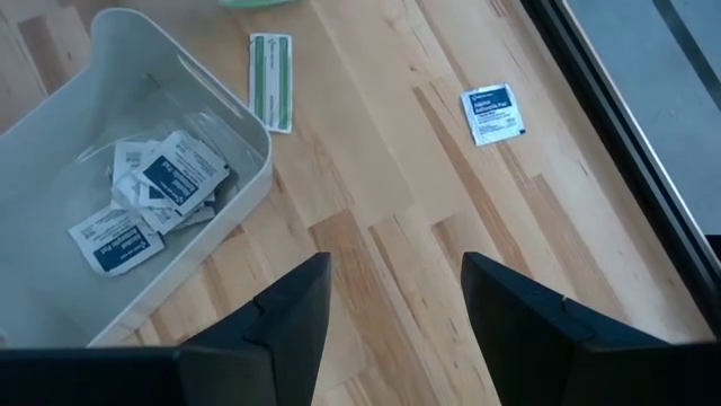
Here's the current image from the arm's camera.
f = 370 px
Q1. From fingertips to the white packet located at x=184, y=168, what's the distance in inches?
A1. 9.0 inches

Q2. Moving forward 5.6 inches along where it's aimed, does the hand stay short of the stray packet located at x=493, y=118?
A2. Yes

Q3. Right or left: which way to slide the gripper toward the narrow green-striped strip packet located at x=272, y=45?
A3. Left

Q4. Lateral offset, tool tip to the stray packet located at x=493, y=118 in inches?
A4. Right 4.0 inches

